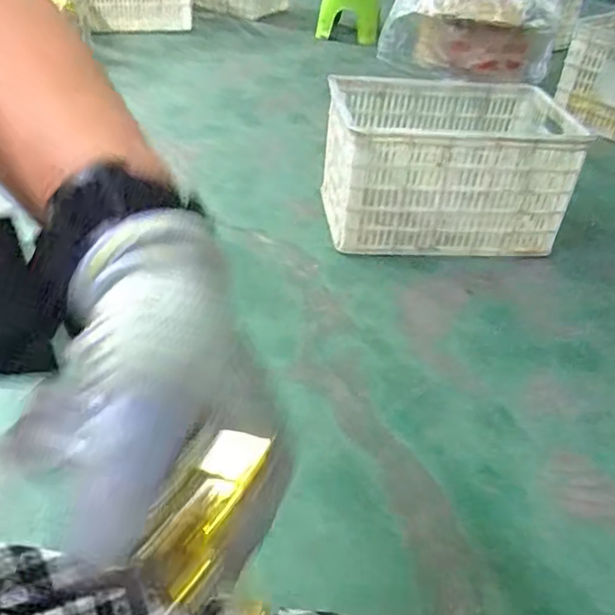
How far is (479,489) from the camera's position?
796mm

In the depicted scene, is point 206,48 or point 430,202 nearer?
point 430,202

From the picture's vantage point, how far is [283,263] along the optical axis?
1188 millimetres

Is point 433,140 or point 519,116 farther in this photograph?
point 519,116

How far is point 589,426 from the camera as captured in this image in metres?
0.87

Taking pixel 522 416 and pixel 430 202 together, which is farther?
pixel 430 202

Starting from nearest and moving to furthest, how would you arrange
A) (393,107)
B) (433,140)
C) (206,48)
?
(433,140), (393,107), (206,48)

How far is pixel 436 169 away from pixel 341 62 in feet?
4.12

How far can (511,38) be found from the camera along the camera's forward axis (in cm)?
174.7

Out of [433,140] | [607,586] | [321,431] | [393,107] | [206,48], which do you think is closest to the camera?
[607,586]

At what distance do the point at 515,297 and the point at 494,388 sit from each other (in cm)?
24.3

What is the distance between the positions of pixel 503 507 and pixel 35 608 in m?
0.64

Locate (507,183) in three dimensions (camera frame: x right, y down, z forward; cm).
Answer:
(36.2, -22.5, 110.8)

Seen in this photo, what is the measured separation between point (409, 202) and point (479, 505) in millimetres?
566

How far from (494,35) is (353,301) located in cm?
111.7

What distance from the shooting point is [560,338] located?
100.6 cm

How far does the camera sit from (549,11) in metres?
1.68

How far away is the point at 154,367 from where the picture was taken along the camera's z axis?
0.21m

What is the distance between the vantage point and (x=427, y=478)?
2.643 ft

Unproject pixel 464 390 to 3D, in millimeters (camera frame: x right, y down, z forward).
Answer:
(235, 125, 922)

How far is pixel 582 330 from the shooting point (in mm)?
1024

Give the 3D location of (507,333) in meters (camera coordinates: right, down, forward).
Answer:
(0.332, 0.043, 1.015)

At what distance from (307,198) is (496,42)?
0.83 m
